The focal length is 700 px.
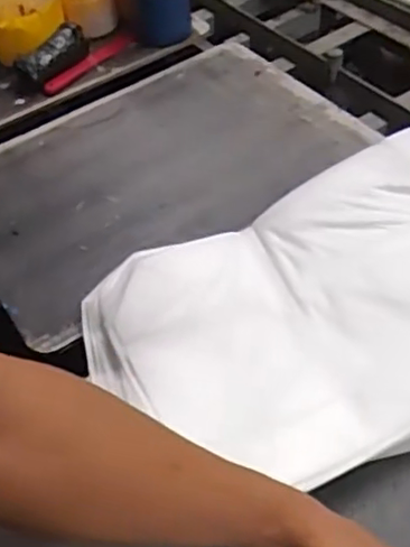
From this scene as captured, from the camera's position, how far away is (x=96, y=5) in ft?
3.89

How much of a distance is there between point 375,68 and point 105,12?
49.1cm

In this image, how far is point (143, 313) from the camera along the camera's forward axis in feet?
2.51

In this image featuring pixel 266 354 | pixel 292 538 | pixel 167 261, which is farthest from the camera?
pixel 167 261

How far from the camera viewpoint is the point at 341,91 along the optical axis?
1088 millimetres

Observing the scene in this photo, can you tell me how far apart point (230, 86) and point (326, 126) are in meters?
0.20

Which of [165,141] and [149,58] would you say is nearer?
[165,141]

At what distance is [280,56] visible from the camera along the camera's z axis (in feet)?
3.91

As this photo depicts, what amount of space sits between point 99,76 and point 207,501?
87.7cm

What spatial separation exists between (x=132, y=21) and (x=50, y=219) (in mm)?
516

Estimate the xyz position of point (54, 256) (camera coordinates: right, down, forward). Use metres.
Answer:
(-0.194, -0.023, 0.894)

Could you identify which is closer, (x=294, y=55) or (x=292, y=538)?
(x=292, y=538)

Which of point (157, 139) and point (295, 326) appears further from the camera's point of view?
point (157, 139)

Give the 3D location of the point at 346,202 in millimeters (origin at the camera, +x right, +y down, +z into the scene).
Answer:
(163, -82, 800)

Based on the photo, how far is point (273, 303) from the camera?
760 millimetres

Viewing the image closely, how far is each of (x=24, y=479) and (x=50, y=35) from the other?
3.091 feet

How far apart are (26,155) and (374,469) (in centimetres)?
67.9

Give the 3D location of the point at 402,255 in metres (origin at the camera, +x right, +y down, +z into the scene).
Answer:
(0.213, -0.021, 0.756)

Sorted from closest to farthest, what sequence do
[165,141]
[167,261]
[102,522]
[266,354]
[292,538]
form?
[102,522] < [292,538] < [266,354] < [167,261] < [165,141]

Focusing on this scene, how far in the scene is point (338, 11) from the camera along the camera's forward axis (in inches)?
50.44

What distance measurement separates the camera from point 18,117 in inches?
44.82

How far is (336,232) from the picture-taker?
0.79 m

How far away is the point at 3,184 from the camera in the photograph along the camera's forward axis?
1000 millimetres
